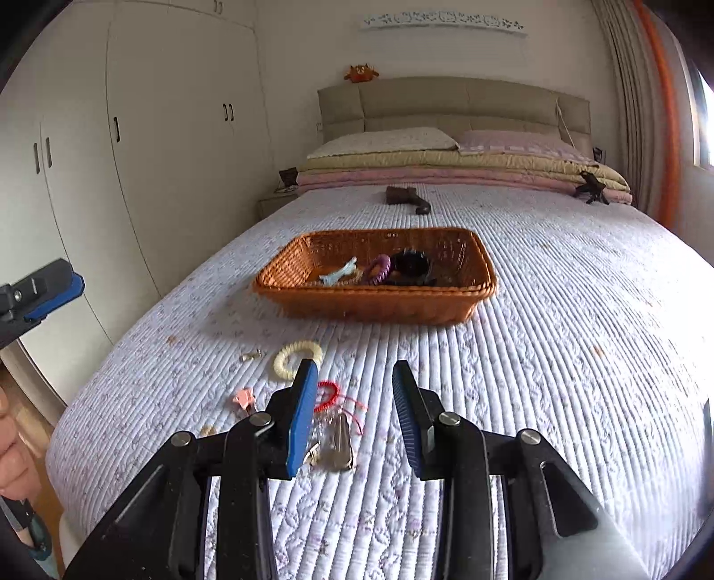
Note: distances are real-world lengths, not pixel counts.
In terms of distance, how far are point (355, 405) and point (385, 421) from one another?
0.032 m

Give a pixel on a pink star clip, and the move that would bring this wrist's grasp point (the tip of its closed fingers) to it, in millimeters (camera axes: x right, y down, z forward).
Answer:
[243, 397], offset (-110, 61, 109)

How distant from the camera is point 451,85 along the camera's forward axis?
1253 mm

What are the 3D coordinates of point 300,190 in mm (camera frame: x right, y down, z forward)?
(-262, -505, 1212)

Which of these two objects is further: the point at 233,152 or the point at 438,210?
the point at 233,152

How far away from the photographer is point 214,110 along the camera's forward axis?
122.6 centimetres

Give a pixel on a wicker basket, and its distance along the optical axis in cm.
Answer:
[379, 308], 30.2 cm

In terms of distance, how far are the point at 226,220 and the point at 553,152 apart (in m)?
1.831

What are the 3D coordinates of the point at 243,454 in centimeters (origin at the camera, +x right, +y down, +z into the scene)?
(-3.1, 4.3, 6.2)

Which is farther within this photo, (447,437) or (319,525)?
(319,525)

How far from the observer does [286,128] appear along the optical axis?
1.747 meters

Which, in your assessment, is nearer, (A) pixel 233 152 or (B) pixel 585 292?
(B) pixel 585 292

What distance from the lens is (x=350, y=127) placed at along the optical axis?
1.534 m

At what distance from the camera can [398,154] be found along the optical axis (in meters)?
1.083

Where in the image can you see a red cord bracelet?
(328, 395)

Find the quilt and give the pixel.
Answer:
(558,357)

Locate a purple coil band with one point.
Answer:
(379,269)

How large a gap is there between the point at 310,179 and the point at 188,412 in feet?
3.822

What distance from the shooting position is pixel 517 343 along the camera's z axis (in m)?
0.266

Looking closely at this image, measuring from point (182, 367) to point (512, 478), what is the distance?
0.362 meters

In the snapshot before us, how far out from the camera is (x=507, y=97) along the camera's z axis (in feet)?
3.875

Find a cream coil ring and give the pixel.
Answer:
[298,353]

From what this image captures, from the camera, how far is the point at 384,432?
20.9 cm
